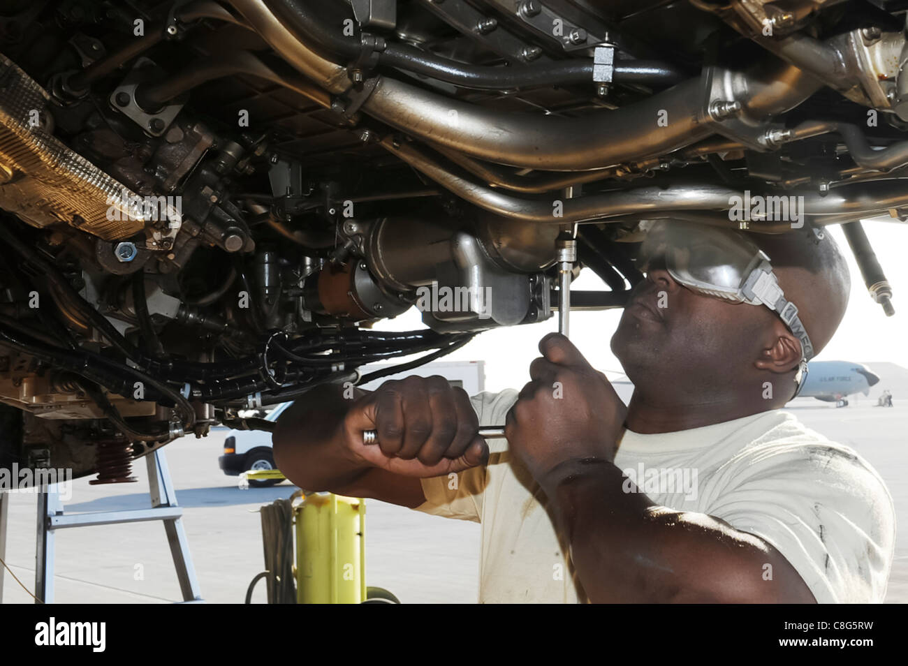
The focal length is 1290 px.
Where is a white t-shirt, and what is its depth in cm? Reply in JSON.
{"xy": [696, 480], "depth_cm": 118.7}
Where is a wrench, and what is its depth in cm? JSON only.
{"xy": [564, 314], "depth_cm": 114.3}
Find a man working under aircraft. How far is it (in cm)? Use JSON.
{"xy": [669, 422], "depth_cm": 127.0}
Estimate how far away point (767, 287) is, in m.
1.211
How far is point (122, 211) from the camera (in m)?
1.212
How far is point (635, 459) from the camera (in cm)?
125.9
